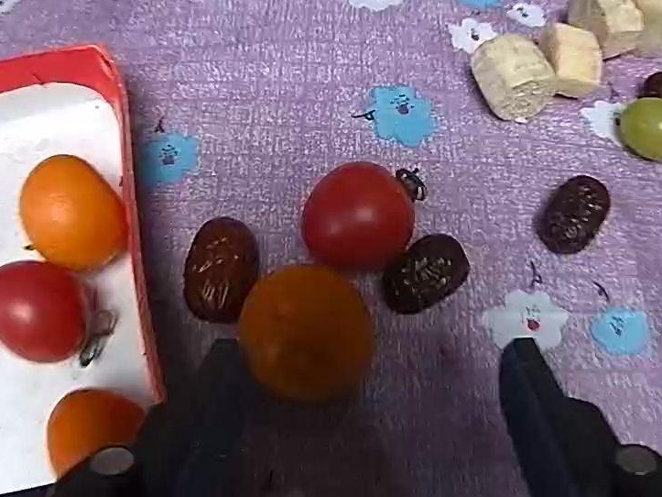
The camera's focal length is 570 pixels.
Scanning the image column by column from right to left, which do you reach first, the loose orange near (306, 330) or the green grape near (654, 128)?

The green grape.

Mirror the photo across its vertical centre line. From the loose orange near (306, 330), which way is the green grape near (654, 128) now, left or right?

Left.

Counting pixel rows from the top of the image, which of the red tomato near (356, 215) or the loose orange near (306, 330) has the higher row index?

The loose orange.

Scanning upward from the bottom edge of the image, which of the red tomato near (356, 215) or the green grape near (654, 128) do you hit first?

The red tomato.

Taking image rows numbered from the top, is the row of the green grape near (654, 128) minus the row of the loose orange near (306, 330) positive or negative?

Negative.

